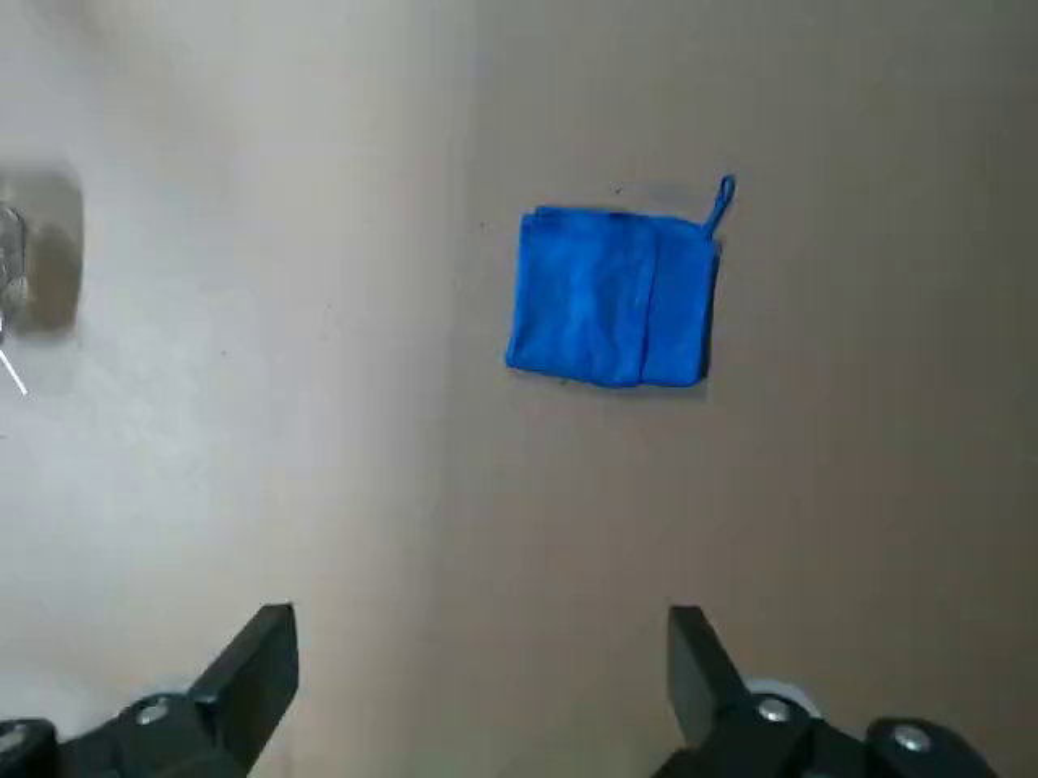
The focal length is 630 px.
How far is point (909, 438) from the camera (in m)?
0.57
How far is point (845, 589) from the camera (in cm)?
59.8
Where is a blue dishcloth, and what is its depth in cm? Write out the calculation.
Pixel: (613, 287)
Edge pixels: (518, 263), (712, 286)
Size in the image = √((712 − 518)² + (286 − 263)²) = 195 px
Actual size ≈ 17.2 cm
Distance = focal length × actual size ÷ size in the image = 630 × 17.2 ÷ 195 = 55.6 cm
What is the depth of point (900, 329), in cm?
56.0
